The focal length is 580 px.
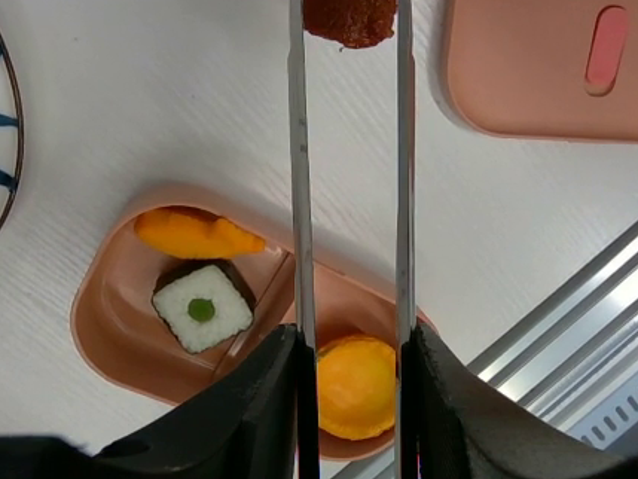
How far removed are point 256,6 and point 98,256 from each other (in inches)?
5.43

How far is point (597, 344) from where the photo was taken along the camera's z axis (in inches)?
15.04

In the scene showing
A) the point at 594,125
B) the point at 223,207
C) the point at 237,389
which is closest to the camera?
the point at 237,389

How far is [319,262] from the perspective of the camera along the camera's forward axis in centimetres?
30.5

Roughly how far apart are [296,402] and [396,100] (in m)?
0.207

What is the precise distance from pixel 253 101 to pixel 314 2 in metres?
0.136

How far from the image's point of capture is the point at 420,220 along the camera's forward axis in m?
0.331

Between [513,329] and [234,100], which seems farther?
[513,329]

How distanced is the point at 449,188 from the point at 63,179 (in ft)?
0.666

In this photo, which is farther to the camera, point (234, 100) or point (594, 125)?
point (594, 125)

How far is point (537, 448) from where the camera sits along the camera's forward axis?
7.3cm

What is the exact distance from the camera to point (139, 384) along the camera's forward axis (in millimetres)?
292

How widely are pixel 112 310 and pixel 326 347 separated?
0.379 feet

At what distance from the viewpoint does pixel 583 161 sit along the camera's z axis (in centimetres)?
33.7

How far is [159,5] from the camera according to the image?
0.275 metres

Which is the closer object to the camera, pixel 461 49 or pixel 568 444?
pixel 568 444

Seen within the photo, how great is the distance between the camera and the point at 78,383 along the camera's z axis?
328 mm

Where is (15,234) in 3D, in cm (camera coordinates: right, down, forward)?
(-15.1, -0.2, 29.7)

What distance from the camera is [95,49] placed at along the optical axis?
0.277m

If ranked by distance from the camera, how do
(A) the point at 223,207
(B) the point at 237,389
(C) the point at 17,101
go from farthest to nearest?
(A) the point at 223,207 → (C) the point at 17,101 → (B) the point at 237,389

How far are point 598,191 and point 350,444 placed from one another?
0.213m

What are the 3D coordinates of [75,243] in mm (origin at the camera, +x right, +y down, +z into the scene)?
(-124, 2, 303)

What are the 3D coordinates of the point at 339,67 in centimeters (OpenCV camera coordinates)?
(1.1, -8.7, 29.7)
